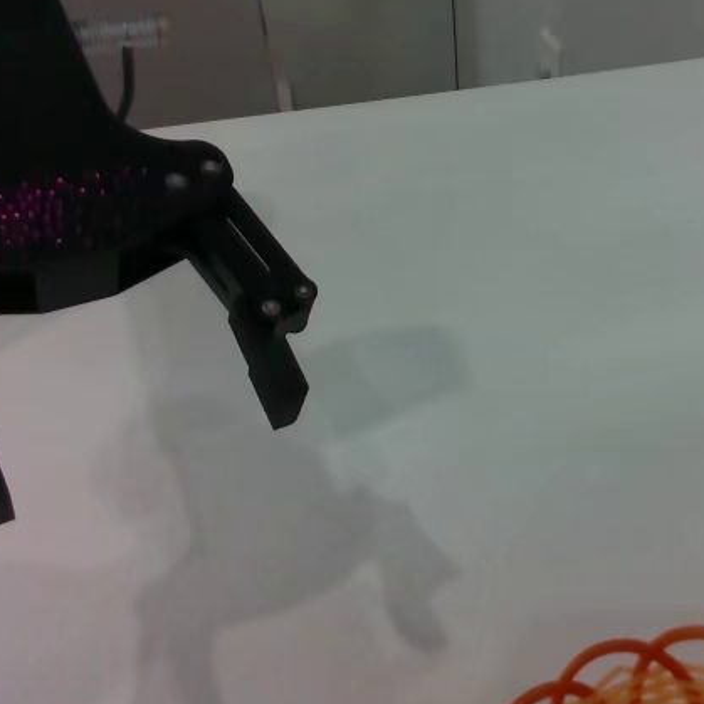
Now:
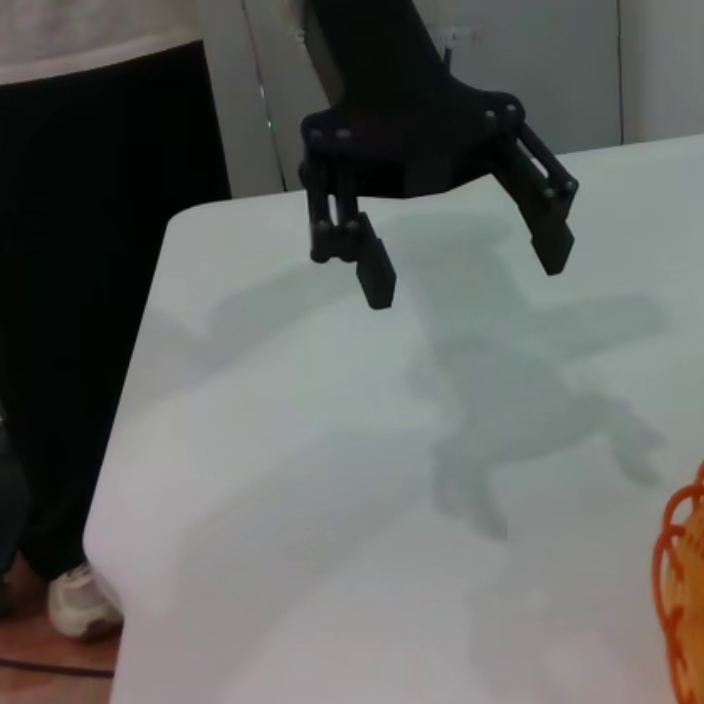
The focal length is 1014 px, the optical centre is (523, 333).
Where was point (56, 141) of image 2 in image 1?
out of view
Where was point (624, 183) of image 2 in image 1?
[429, 154]
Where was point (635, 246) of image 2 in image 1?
[437, 250]
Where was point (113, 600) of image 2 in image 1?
out of view
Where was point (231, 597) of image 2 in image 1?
out of view
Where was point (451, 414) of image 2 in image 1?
[169, 535]
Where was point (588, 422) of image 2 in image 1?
[357, 544]
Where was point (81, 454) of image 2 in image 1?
out of view
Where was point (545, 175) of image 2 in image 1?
[267, 272]
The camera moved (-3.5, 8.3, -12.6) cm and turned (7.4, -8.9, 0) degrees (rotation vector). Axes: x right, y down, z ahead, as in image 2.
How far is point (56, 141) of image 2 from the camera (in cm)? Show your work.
Match in image 1: out of view, so can't triangulate
Depth ≈ 116.9 cm
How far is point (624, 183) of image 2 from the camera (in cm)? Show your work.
Match in image 1: (429, 154)
Lens distortion: small
Without the rotation = (429, 154) rotated by (-7.4, 8.9, 0) degrees = (587, 287)
Disparity in y = 287 - 183 = 104 px
Pixels from centre = 287 - 333 = -46 px
Depth = (focal length * move down - pixels from centre * move ahead) / disparity = (1014 * 8.3 - (-46) * (-12.6)) / 104 = (8416.2 - 579.6) / 104 = 7836.6 / 104 = 75.4 cm
